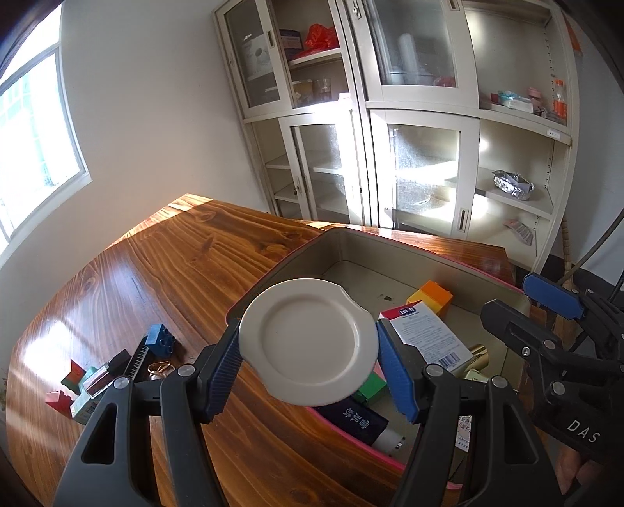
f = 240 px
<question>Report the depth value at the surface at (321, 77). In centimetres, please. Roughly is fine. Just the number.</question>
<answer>97</answer>
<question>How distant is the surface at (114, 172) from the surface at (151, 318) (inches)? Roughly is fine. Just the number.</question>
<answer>43</answer>
